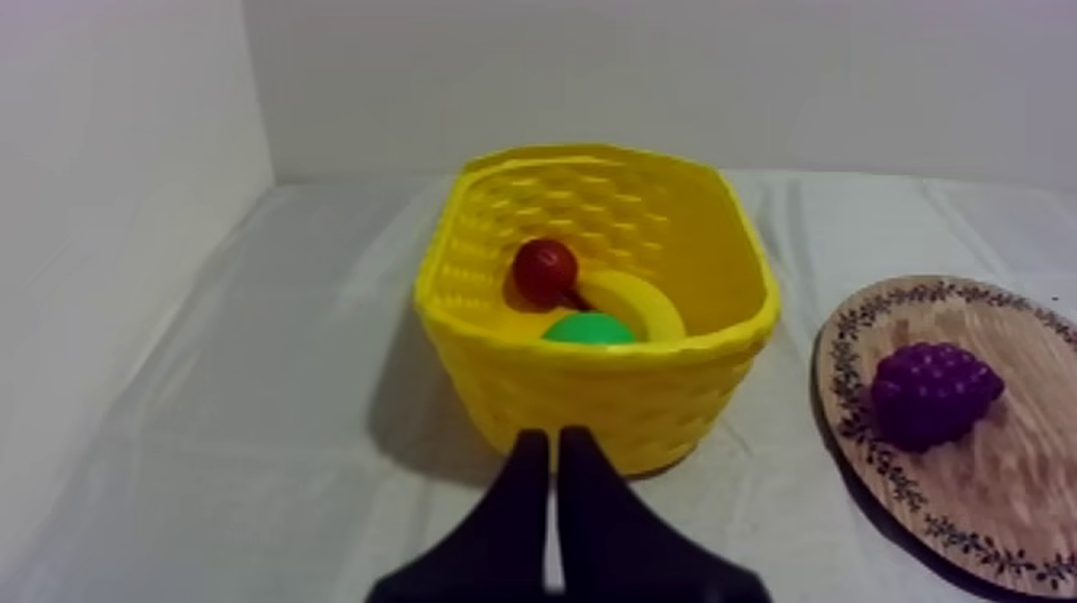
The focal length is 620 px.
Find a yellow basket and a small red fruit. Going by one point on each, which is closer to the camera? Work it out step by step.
Yellow basket: pixel (641, 393), depth ≈ 27.4 cm
Small red fruit: pixel (545, 268), depth ≈ 43.9 cm
Comparison: 27.4 < 43.9
Closer to the camera: yellow basket
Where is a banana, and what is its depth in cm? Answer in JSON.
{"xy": [633, 300], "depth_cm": 43.2}
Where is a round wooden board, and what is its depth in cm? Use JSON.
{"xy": [994, 483], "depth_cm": 28.4}
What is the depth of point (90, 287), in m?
0.376
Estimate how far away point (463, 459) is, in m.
0.349
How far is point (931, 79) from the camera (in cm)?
57.6
